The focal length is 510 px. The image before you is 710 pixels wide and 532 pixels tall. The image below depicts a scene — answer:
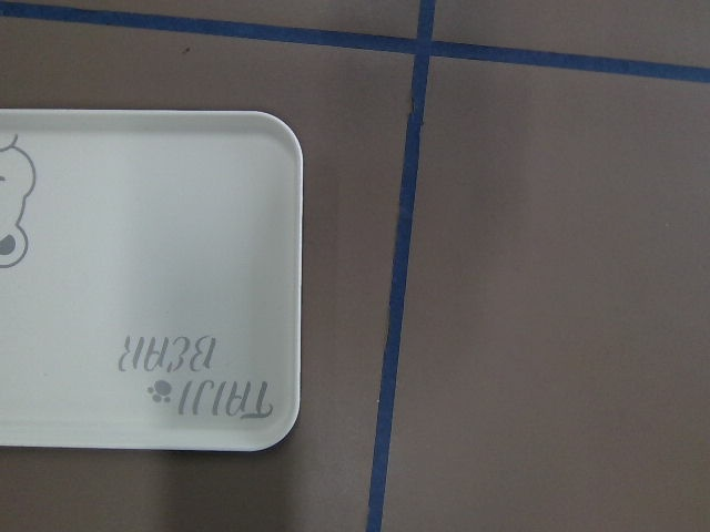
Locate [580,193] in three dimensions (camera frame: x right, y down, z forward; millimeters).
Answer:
(152, -48, 348)

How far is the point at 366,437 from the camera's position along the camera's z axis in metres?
0.350

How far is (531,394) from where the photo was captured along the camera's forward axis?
350mm

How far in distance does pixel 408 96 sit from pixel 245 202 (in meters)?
0.132

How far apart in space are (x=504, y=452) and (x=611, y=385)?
0.087m

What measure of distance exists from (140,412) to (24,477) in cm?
9.3

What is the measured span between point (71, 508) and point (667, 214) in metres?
0.454

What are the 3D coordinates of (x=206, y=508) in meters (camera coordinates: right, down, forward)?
(-0.102, 0.167, 0.350)

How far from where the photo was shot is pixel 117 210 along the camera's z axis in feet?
1.140

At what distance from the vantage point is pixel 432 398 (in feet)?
1.147

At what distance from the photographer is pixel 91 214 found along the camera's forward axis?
1.140 ft

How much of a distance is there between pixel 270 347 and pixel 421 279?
0.368ft

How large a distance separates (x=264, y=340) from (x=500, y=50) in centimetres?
25.4

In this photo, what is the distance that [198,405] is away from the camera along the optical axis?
348 millimetres

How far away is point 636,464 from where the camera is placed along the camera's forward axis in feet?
1.147

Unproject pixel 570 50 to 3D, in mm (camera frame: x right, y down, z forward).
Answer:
(145, -145, 347)

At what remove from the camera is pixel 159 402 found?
348 millimetres

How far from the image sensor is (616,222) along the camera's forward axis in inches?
13.72
